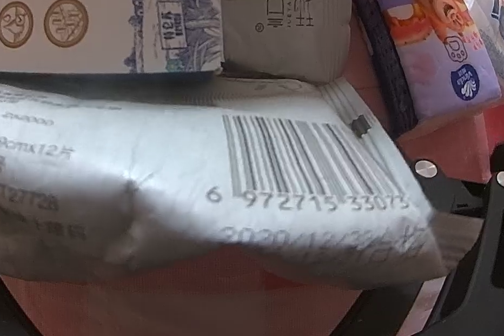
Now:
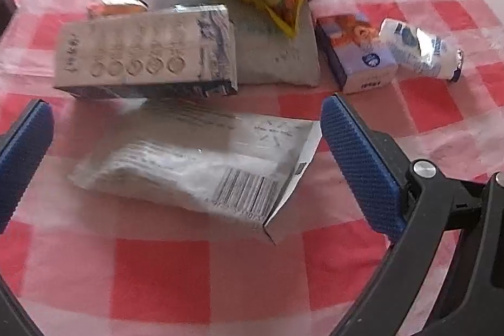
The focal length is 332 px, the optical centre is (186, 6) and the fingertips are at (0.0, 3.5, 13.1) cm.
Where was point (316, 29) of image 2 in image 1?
out of view
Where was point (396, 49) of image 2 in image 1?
[494, 51]
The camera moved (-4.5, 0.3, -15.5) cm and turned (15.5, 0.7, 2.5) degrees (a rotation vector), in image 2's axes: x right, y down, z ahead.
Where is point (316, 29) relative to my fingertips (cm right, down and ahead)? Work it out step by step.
Match in image 1: out of view, so can't triangulate
Estimated depth ≈ 28.5 cm
Right of the camera ≈ 11.8 cm
Down from the camera ≈ 2.1 cm
From the fingertips = (right, down, depth) - fingertips = (11.8, 2.1, 28.5) - (0.0, 3.5, 13.1) = (11.8, -1.4, 15.4) cm
Between the fingers? no
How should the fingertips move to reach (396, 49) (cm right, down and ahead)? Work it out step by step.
Match in image 1: (494, 51)
Lens distortion: too large to triangulate
Estimated depth ≈ 25.3 cm
Right of the camera ≈ 18.8 cm
Down from the camera ≈ 3.8 cm
From the fingertips = (right, down, depth) - fingertips = (18.8, 3.8, 25.3) - (0.0, 3.5, 13.1) = (18.8, 0.3, 12.2) cm
Between the fingers? no
